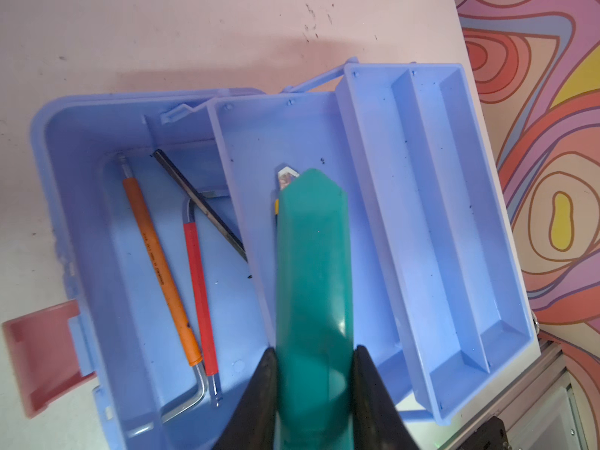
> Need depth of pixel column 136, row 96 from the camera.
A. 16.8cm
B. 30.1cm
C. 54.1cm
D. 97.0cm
A.
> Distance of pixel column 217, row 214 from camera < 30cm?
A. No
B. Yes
B.
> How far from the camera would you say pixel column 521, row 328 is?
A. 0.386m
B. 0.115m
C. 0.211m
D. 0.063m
C.
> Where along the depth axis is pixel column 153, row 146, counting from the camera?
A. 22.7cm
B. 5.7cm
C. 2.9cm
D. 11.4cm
A.
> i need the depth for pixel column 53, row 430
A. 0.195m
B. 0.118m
A.
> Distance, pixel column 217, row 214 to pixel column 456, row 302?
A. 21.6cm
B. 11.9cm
A.
